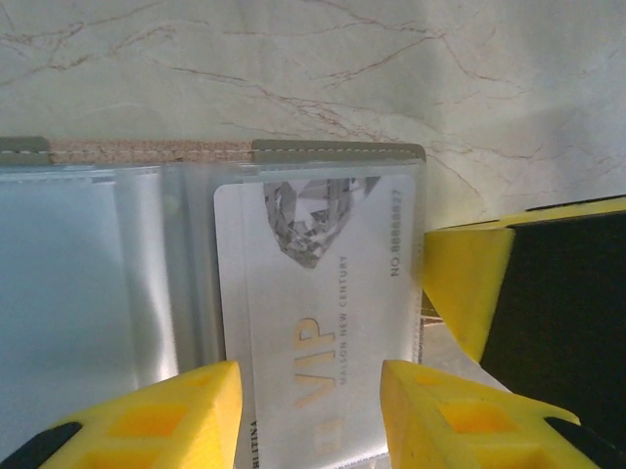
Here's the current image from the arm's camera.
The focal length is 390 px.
How far would my fingertips travel in a straight line to get to the white credit card @ (315, 293)?
=> 22 mm
